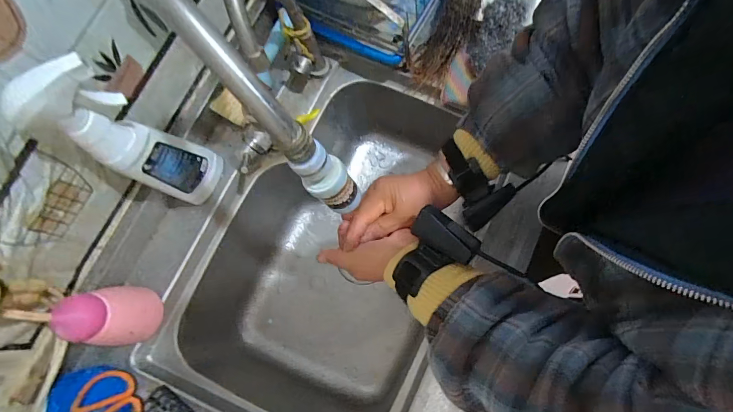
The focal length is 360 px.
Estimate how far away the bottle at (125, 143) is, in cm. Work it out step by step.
Edge pixels: (13, 78), (222, 174)
Physical span: about 28.1 cm
Apparent span = sqrt((222 - 13)^2 + (174 - 78)^2) = 230 px
Depth = focal length * physical span / apparent span = 360 * 28.1 / 230 = 44.0 cm
